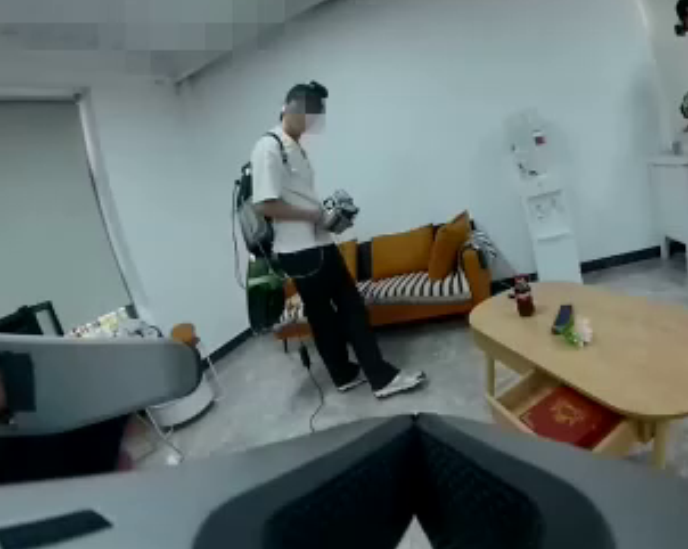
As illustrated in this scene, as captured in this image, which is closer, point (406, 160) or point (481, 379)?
point (481, 379)

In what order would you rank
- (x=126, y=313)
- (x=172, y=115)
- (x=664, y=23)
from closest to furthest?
(x=664, y=23) < (x=126, y=313) < (x=172, y=115)

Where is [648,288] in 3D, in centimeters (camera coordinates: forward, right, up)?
(167.8, 193.6, -12.2)

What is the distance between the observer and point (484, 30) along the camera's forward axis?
2.073 metres

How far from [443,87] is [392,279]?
5.023ft

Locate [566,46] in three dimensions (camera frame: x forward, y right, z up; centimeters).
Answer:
(185.6, 155.1, 168.7)

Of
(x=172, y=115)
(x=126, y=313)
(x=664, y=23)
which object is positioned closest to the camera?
(x=664, y=23)

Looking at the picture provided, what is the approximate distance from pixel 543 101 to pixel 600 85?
1.510ft

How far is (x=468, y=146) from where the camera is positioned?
2.395 metres

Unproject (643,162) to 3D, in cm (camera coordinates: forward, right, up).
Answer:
(185.3, 218.4, 82.6)

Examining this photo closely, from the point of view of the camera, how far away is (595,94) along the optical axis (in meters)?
1.870

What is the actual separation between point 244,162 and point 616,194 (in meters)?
3.276

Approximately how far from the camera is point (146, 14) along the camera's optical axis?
2.339m

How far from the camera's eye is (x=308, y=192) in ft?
5.769

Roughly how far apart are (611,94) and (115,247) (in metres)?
4.134

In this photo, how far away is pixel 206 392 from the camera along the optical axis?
2391mm

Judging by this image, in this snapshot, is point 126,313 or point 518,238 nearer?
point 518,238

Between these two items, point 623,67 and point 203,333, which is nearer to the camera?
point 623,67

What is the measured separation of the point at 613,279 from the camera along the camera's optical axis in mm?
2003

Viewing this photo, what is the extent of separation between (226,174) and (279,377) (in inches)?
80.76

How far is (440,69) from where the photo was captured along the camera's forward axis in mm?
2300

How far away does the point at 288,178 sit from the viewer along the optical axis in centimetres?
165.7

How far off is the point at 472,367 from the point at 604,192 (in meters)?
1.713
